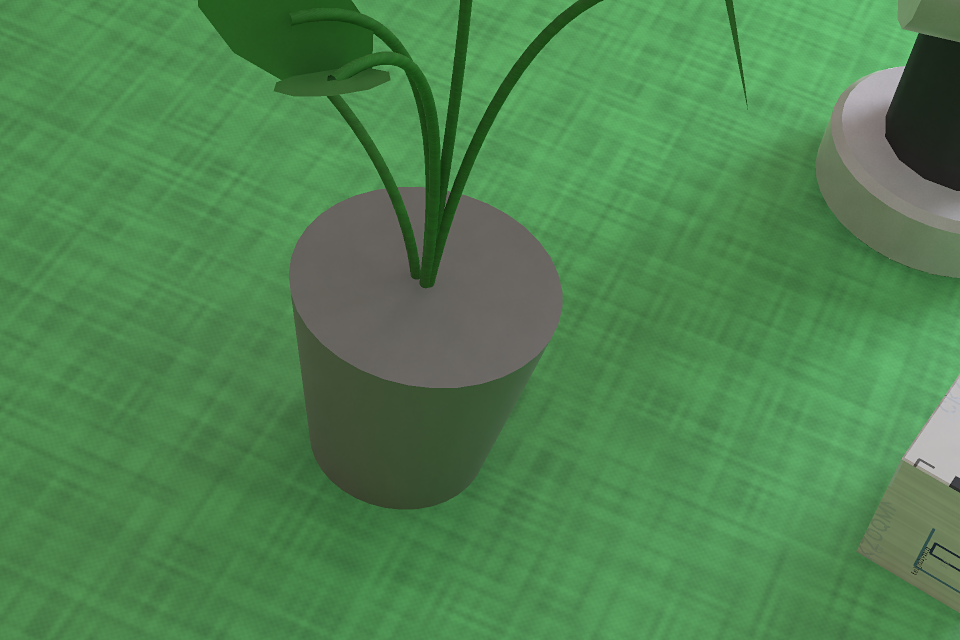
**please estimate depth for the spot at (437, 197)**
690 mm

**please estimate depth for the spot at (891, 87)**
942 mm

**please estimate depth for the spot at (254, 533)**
757 mm

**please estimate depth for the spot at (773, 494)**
807 mm

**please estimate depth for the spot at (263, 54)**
594 mm

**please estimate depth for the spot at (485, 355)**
711 mm

